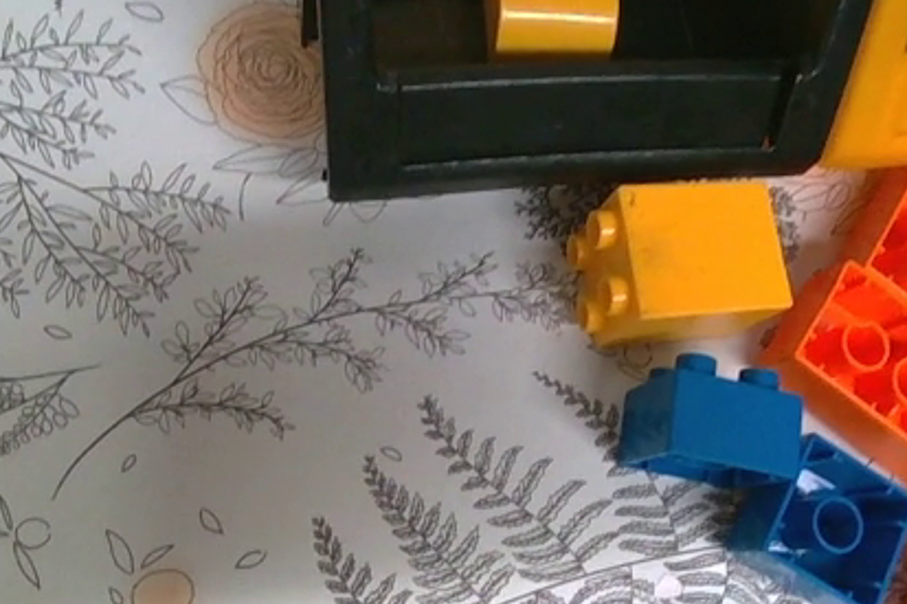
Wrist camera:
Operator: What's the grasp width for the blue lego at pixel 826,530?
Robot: 35 mm
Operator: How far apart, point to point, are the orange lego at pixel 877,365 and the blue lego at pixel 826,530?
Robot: 42 mm
